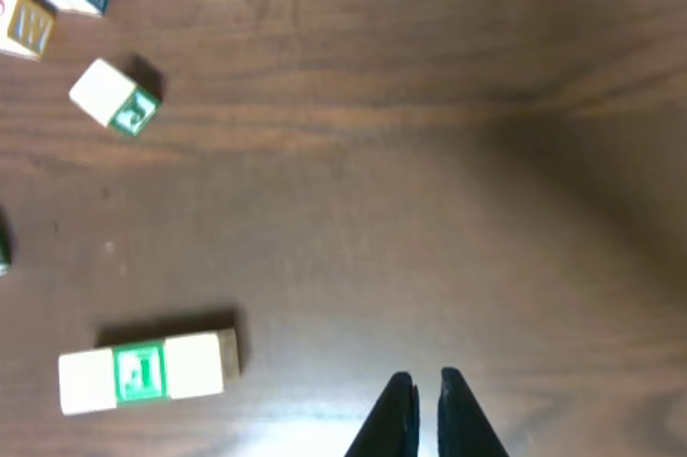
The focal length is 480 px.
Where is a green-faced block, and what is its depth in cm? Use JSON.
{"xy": [133, 116], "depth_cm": 29.9}
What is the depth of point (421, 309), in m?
0.299
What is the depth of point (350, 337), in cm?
29.8
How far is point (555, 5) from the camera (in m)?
0.320
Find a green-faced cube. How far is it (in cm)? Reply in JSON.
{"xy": [107, 95], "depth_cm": 28.4}
